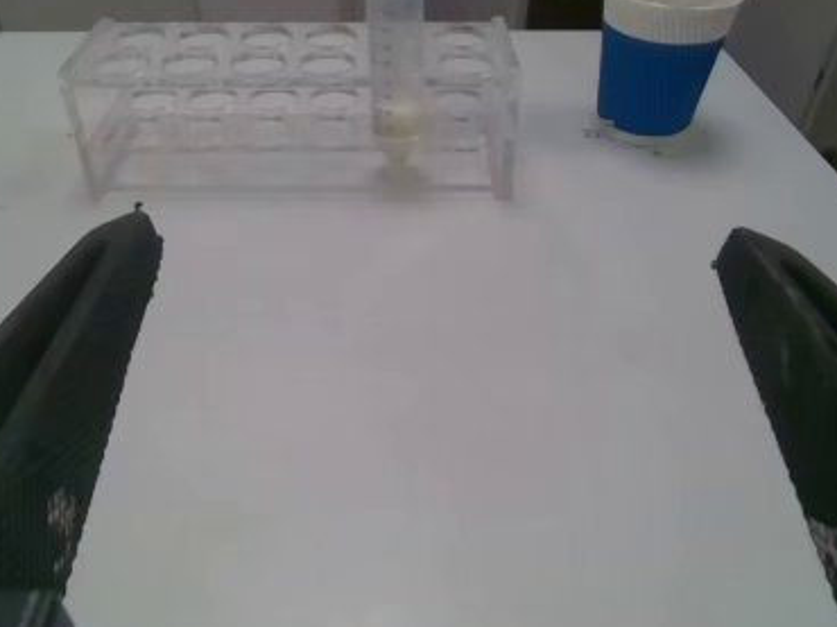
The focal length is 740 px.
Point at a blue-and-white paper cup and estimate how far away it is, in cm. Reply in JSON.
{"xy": [661, 35], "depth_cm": 40.7}
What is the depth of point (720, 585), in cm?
23.8
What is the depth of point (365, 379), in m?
0.307
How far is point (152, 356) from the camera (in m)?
0.319
